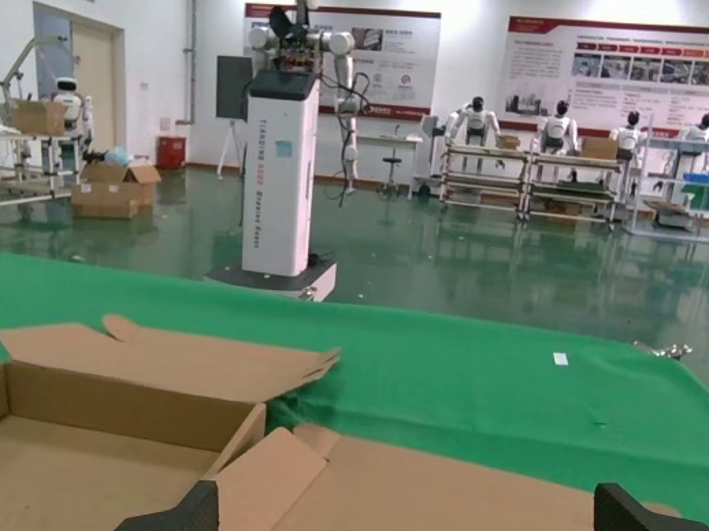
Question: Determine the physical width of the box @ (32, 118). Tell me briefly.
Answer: Something like 1 foot.

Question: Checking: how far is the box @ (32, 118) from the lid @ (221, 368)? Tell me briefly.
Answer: The distance is about 18 feet.

